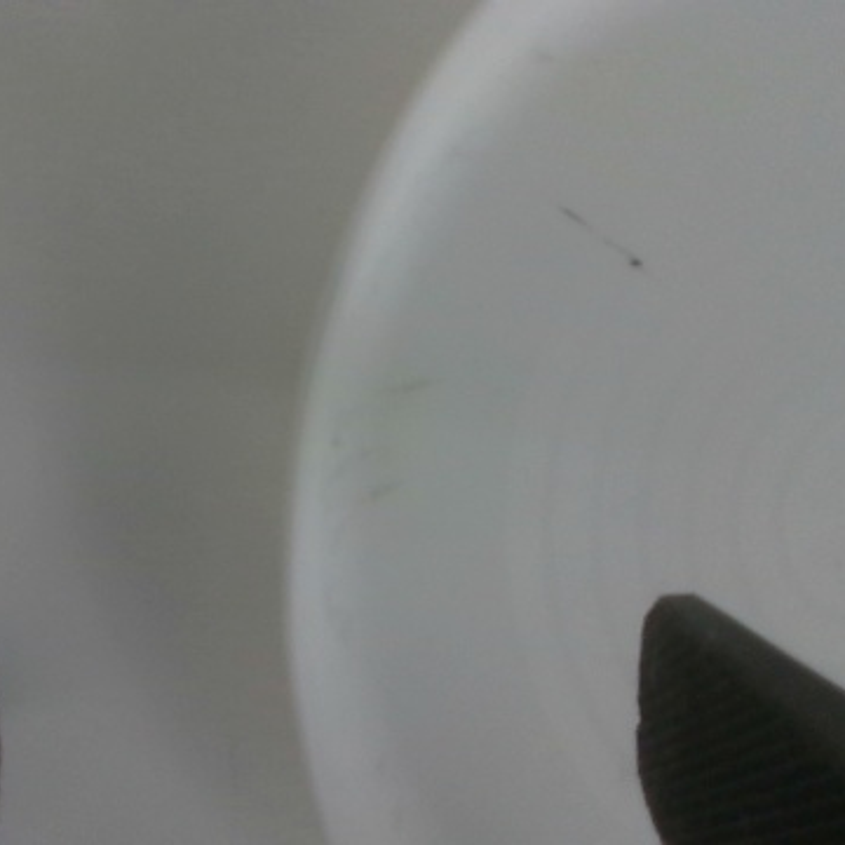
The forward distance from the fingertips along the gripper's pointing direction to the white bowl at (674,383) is 2 inches.
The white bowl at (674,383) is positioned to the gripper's right.
